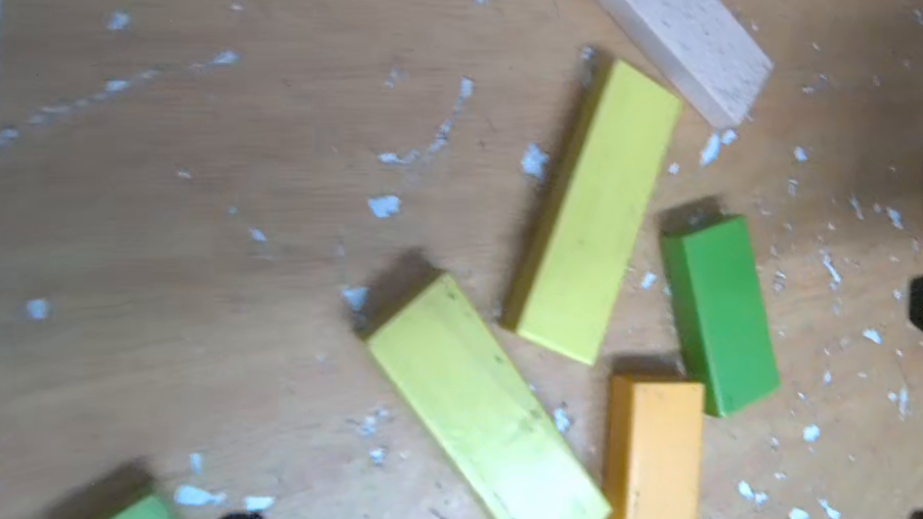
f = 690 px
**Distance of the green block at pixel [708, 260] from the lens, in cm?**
23.9 centimeters

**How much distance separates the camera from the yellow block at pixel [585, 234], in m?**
0.218 meters

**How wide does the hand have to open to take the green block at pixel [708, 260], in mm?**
33 millimeters

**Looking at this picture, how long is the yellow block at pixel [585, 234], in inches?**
3.5 inches

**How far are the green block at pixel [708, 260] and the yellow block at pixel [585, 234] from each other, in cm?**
5.0 centimeters

